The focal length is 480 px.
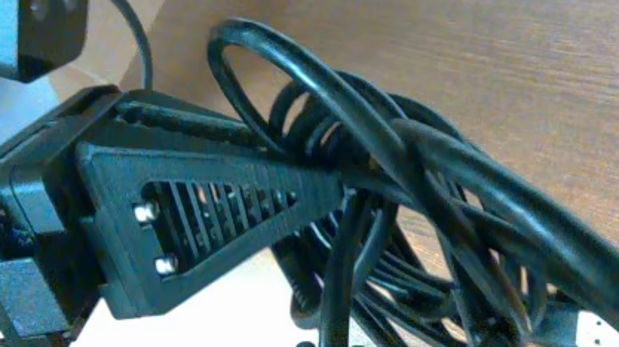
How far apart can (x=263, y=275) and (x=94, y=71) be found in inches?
21.08

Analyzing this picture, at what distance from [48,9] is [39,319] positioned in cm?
8.7

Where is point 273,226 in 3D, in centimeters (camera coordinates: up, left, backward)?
(-1.8, 1.2, -16.4)

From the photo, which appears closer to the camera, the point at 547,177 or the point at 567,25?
the point at 547,177

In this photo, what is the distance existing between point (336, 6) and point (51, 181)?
0.562 m

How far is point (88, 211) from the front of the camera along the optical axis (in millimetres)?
149

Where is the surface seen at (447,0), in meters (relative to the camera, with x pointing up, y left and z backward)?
(0.193, -0.155, -0.537)

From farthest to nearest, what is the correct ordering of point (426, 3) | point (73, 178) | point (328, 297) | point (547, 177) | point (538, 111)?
point (426, 3), point (538, 111), point (547, 177), point (73, 178), point (328, 297)

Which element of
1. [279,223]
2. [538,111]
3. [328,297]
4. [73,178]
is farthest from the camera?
[538,111]

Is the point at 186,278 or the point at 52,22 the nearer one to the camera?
the point at 52,22

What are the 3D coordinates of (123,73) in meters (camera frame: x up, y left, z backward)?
(0.179, 0.331, -0.895)

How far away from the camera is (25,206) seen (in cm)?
13.1

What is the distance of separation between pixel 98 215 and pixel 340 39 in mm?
508

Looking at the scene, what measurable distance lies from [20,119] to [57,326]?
2.68 inches

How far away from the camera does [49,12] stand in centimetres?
13.9

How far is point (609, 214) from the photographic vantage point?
366 millimetres

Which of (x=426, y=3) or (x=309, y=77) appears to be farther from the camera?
(x=426, y=3)

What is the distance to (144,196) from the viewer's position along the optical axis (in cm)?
15.1

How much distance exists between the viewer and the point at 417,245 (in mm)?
450

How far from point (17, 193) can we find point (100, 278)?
0.137 feet

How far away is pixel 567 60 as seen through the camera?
1.417 ft

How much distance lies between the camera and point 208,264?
0.543 feet

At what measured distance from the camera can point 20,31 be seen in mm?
128
